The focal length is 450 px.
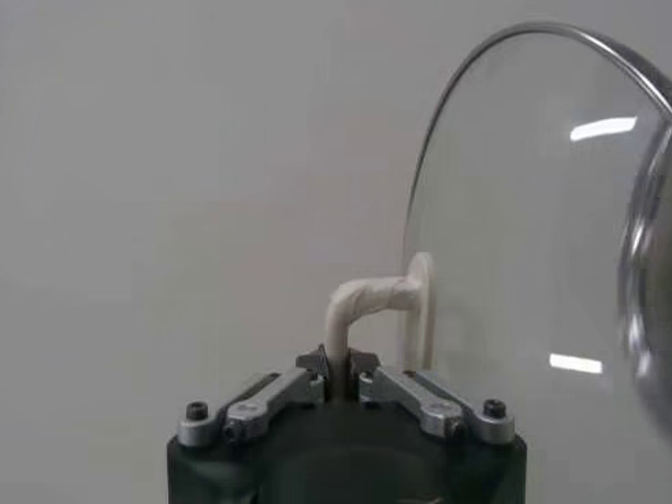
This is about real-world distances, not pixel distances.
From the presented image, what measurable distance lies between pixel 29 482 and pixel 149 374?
0.685 feet

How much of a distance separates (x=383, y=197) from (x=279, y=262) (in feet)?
0.50

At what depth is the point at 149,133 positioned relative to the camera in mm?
573

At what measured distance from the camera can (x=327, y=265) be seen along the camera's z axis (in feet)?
1.84

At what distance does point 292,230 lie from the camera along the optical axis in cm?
56.4

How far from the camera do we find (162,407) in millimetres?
553

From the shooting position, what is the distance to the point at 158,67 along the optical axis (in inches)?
22.81

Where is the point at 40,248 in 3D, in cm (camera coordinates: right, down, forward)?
(-38.6, -0.4, 56.2)

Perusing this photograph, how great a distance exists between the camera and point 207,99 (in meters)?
0.58

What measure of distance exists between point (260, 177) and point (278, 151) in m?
0.04

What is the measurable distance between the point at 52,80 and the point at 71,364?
380 mm

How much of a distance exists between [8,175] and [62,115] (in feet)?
0.35

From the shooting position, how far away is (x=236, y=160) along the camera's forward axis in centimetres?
57.2

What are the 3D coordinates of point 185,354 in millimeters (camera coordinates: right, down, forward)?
(-191, 129, 557)

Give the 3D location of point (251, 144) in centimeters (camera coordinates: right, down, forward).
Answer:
(-11.0, -13.7, 57.3)

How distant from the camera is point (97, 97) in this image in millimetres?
578

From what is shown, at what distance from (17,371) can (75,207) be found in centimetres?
22.4

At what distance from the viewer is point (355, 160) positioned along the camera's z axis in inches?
22.34
